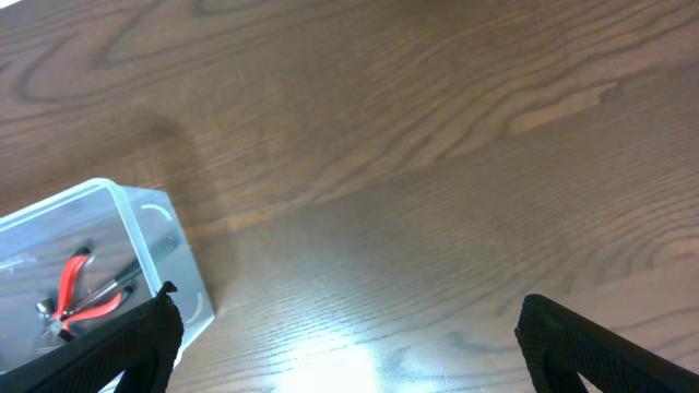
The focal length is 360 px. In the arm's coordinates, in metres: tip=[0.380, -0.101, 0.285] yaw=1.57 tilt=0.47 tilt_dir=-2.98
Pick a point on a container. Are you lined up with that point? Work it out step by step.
Container: pixel (134, 241)
Going straight down, the gripper lands at: (369, 235)
Gap right in the picture ≈ -0.206 m
Gap up in the picture ≈ -0.002 m
Picture right, in the arm's axes = (cos(yaw), sin(yaw)) = (cos(1.57), sin(1.57)) = (0.001, 1.000)
Picture up, in the arm's axes = (-sin(yaw), cos(yaw)) = (-1.000, 0.001)
Move = gap right * picture right + gap up * picture up = -0.206 * (0.001, 1.000) + (-0.002) * (-1.000, 0.001) = (0.002, -0.206) m
New position = tip + move = (0.380, -0.101) + (0.002, -0.206) = (0.382, -0.307) m
Distance to move = sqrt(0.002^2 + (-0.206)^2) = 0.206 m
Lined up (within 0.02 m)? 0.206 >= 0.02, so no
